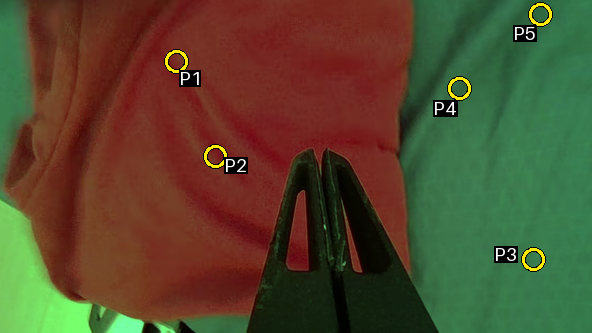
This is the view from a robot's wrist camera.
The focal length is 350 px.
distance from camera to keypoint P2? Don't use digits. Seven inches.
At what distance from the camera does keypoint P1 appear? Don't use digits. Seven inches.
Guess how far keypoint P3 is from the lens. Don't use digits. Six inches.
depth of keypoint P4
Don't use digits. Six inches.
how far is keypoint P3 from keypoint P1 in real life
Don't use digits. Eight inches.
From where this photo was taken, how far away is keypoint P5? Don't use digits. Six inches.
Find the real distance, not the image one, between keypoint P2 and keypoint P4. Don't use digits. Five inches.
